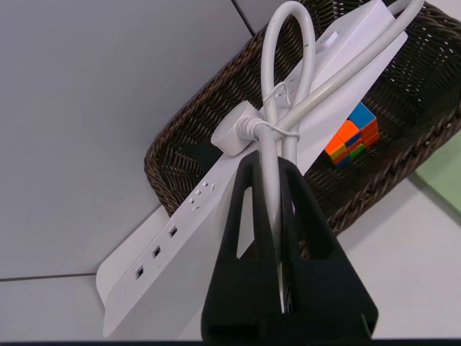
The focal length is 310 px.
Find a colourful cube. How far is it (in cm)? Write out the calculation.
Position in the image: (356, 136)
Edge pixels: (335, 164), (373, 115)
Size in the image = sqrt((373 - 335)**2 + (164 - 115)**2) = 62 px
True size ~ 6.3 cm
Distance = focal length * true size / size in the image = 310 * 6.3 / 62 = 31.5 cm
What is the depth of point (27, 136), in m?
0.273
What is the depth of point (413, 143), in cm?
24.8
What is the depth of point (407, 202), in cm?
32.6
